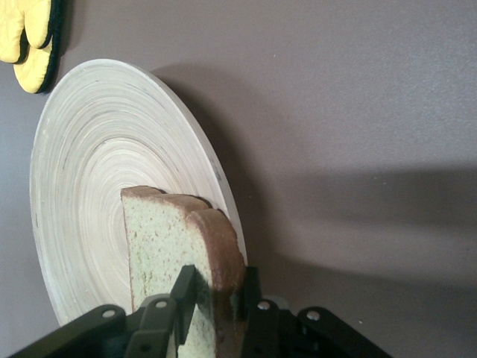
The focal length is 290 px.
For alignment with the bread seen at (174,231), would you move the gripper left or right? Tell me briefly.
left

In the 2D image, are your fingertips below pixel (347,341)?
No.

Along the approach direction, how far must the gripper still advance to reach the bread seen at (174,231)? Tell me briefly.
About 0.8 centimeters, forward only.

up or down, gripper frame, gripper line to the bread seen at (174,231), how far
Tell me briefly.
Nudge it 2.9 centimeters up.

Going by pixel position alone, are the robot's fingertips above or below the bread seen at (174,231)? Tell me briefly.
In the camera image, the robot's fingertips are below the bread seen at (174,231).

